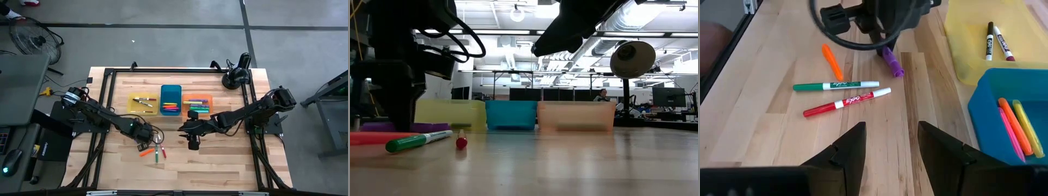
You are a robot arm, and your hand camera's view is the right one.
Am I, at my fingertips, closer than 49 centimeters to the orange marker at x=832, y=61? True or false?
true
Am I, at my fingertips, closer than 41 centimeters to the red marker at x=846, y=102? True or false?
true
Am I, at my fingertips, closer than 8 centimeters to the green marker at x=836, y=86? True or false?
false
